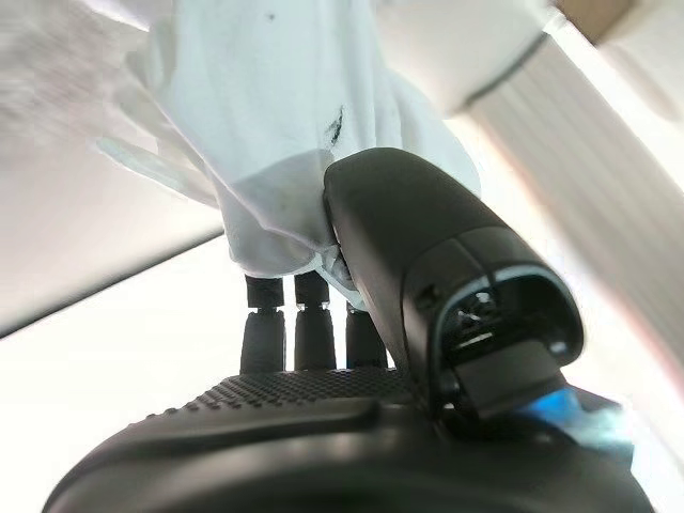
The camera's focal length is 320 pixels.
- Let me know the depth of the spot at pixel column 121, row 172. Write numbers in words.
- one hundred thirty-two centimetres
